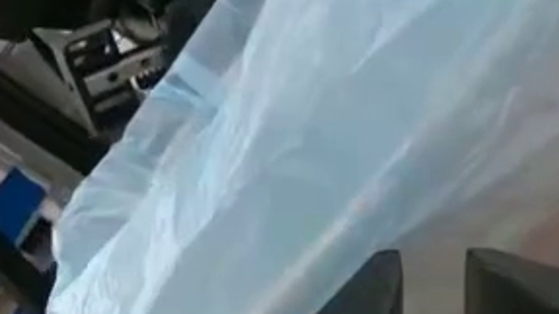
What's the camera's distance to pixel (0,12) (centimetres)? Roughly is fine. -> 40cm
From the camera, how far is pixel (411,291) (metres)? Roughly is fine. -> 0.12m
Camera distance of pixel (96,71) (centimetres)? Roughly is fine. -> 36cm
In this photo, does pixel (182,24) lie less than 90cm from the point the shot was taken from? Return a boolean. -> True
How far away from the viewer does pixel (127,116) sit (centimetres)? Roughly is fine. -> 38cm
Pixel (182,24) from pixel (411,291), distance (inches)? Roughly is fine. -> 11in
